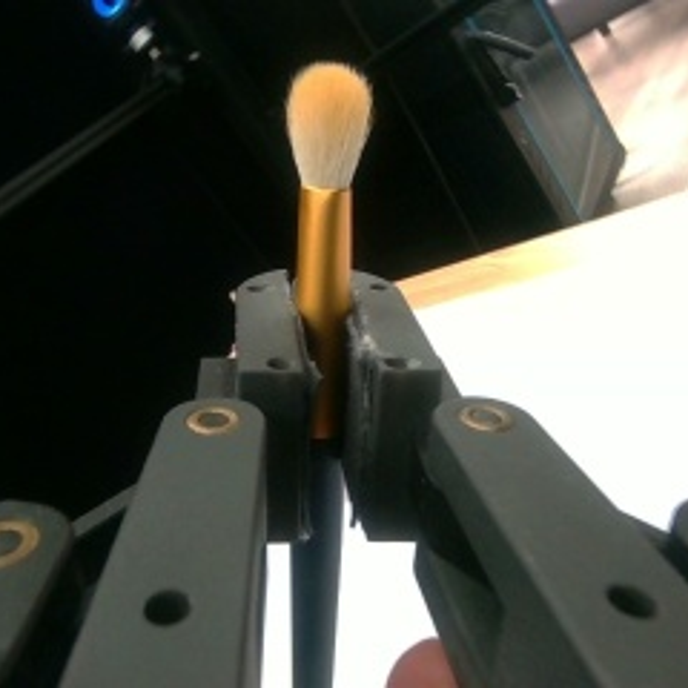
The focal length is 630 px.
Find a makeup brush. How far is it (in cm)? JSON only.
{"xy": [331, 93], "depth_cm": 9.0}
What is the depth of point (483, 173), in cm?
146.9
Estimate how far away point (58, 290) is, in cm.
116.3
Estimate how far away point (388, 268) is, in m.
1.503
